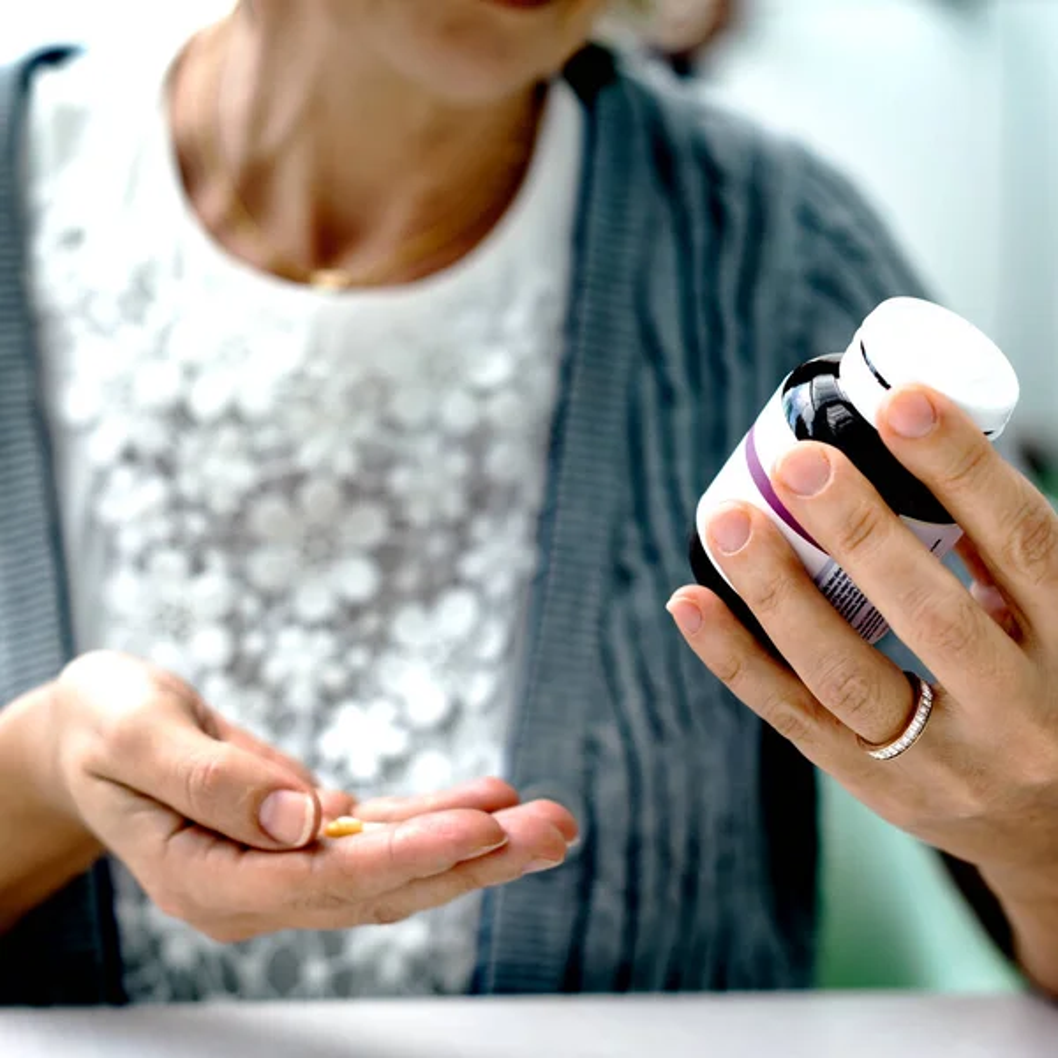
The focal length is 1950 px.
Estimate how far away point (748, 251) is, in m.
0.77
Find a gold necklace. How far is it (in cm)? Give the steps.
Location: (334, 274)
Opposite edges: (203, 175), (496, 221)
Span in the image = sqrt((496 - 203)^2 + (221 - 175)^2) = 297 px
Physical span: about 11.8 cm
Depth = focal length * physical span / span in the image = 1950 * 11.8 / 297 = 77.5 cm
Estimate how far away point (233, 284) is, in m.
0.75
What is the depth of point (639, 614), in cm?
71.8
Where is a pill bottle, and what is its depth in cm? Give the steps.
Location: (854, 432)
Opposite edges: (720, 595), (967, 323)
Span in the image = sqrt((967 - 720)^2 + (595 - 323)^2) = 367 px
Physical span: about 9.2 cm
Depth = focal length * physical span / span in the image = 1950 * 9.2 / 367 = 48.9 cm
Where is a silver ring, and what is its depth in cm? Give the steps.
Location: (912, 723)
Opposite edges: (880, 759), (930, 686)
Span in the image = sqrt((930 - 880)^2 + (759 - 686)^2) = 88 px
Physical span: about 2.3 cm
Depth = focal length * physical span / span in the image = 1950 * 2.3 / 88 = 51.0 cm
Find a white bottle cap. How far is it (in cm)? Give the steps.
Location: (928, 362)
Opposite edges: (852, 342), (1018, 387)
Span in the image = sqrt((1018 - 852)^2 + (387 - 342)^2) = 172 px
Physical span: about 4.2 cm
Depth = focal length * physical span / span in the image = 1950 * 4.2 / 172 = 47.6 cm
